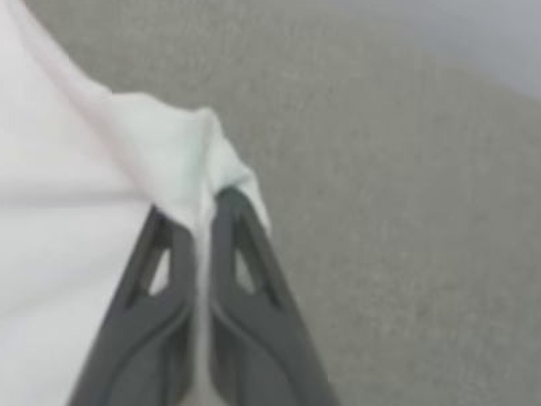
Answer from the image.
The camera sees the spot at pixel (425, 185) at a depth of 0.324m.
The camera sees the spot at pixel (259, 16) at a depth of 0.340m.
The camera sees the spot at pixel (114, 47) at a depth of 0.296m.
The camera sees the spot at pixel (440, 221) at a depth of 0.317m.
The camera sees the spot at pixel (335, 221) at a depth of 0.296m.
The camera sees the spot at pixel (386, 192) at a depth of 0.313m.
